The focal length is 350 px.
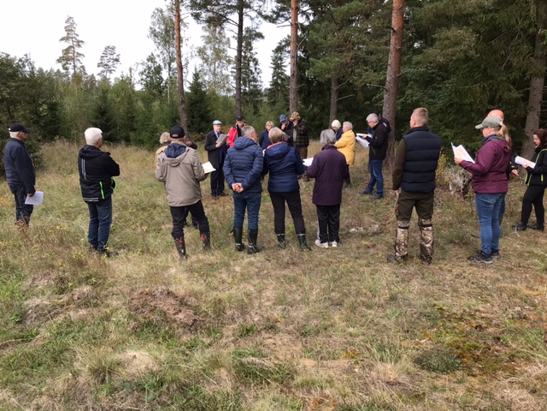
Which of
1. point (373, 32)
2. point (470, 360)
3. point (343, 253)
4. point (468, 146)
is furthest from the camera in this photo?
point (373, 32)

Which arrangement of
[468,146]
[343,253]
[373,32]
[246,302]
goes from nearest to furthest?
1. [246,302]
2. [343,253]
3. [468,146]
4. [373,32]

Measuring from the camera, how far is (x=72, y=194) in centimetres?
955

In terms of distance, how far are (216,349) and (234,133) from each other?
23.3ft

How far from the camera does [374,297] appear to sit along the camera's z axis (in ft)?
13.4

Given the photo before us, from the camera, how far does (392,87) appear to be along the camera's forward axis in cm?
923

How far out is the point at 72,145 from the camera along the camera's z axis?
17.7 meters

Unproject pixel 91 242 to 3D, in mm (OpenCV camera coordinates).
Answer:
(-2954, 605, 5668)

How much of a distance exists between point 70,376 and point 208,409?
123cm

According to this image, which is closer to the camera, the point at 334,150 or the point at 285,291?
the point at 285,291

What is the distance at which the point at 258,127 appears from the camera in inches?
927

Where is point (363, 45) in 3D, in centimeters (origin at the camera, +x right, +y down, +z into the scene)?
(359, -635, 1388)

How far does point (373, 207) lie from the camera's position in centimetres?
777

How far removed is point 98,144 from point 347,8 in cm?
932

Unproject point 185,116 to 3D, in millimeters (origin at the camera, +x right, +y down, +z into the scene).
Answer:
(-4398, -4440, 17328)

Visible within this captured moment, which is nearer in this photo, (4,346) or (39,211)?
(4,346)

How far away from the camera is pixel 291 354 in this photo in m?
3.10

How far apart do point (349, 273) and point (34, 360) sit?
360 cm

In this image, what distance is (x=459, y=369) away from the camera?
284cm

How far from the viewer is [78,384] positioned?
9.16 feet

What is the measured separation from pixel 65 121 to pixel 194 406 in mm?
21364

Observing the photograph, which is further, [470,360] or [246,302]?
[246,302]

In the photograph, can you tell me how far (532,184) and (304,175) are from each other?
19.2 feet
